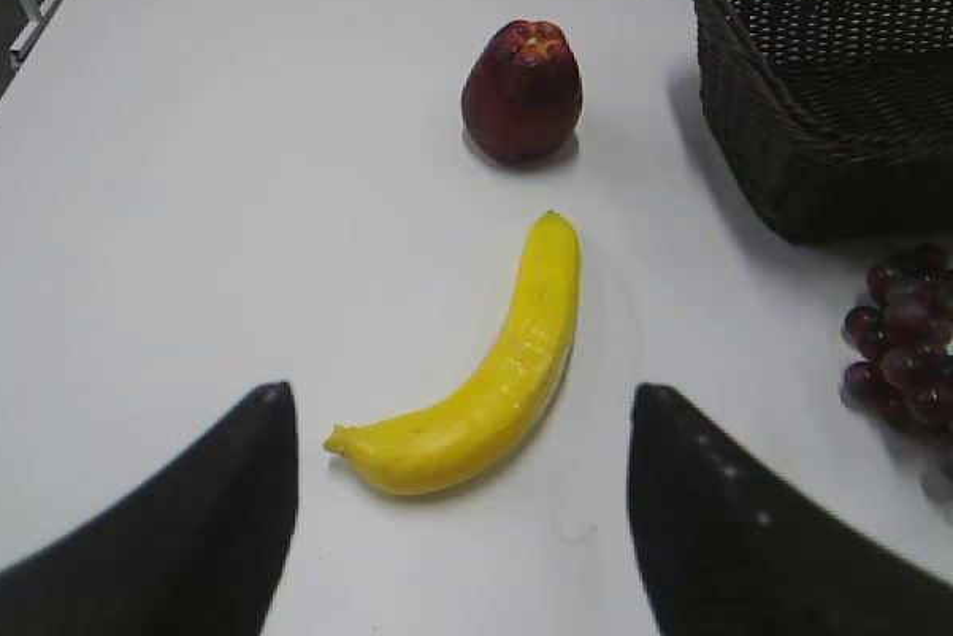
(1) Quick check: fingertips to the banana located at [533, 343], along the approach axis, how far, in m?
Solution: For the fingertips to be even with the banana, the arm must advance 0.226 meters.
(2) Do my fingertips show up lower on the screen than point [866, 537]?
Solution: No.
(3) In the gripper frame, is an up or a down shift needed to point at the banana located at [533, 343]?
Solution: To aim directly at the banana located at [533, 343], the end effector must shift, in its own frame, down.
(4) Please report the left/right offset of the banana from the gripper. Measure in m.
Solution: Compared with the fingertips, the banana sits off to the side by 0.037 meters right.
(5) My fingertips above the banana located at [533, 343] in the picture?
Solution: No.
